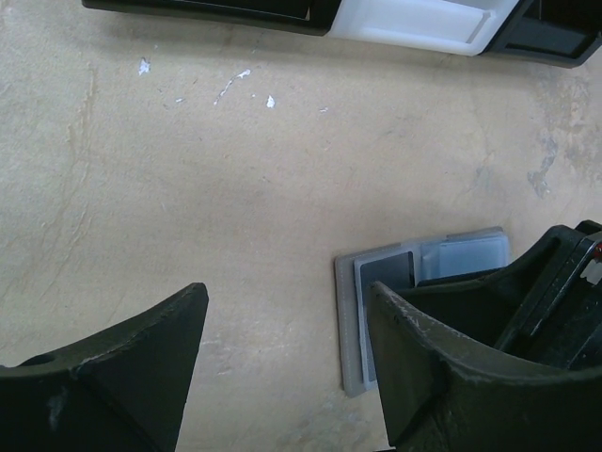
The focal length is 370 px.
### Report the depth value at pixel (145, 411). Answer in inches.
Looks like 3.5 in.

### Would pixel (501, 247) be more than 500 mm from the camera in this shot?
No.

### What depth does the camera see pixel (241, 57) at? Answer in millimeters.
About 212 mm.

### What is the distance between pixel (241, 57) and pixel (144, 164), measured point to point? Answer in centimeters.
They're about 8.3 cm apart.

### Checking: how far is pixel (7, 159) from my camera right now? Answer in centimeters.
Pixel (7, 159) sits about 16.9 cm away.

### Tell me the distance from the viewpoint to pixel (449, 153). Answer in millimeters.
289 mm, roughly.

